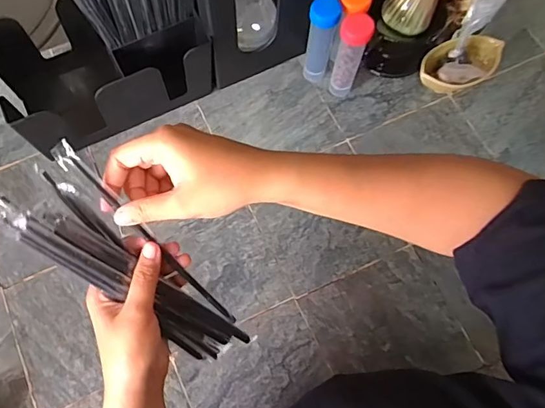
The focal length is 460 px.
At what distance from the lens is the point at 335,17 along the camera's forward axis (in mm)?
518

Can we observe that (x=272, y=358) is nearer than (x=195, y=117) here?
Yes

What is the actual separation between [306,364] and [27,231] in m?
0.319

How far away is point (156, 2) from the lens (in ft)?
1.598

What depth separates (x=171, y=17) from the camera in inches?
20.44

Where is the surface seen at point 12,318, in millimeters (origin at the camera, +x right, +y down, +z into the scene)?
(-293, 129, 499)

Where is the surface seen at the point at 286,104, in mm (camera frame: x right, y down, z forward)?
(17, -130, 610)

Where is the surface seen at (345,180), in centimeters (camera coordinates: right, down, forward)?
(5.2, -1.7, 33.9)

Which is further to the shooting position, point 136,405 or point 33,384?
point 33,384

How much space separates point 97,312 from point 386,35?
46.4 cm

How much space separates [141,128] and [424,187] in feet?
1.213

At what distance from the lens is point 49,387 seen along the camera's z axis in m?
0.477

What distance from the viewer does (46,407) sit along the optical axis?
1.544 feet

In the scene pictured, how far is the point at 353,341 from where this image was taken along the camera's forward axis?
1.662 ft

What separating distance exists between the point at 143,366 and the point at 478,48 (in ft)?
1.787

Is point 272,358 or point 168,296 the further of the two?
point 272,358

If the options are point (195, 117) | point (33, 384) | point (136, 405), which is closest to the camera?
point (136, 405)

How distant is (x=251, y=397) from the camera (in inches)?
18.97

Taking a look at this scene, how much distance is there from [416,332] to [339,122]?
26.9cm

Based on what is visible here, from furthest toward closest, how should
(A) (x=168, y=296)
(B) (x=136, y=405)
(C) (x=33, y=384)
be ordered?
(C) (x=33, y=384) → (A) (x=168, y=296) → (B) (x=136, y=405)

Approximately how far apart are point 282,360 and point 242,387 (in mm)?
51

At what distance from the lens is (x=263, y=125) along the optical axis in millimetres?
598

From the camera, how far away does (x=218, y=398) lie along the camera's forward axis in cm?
48.0
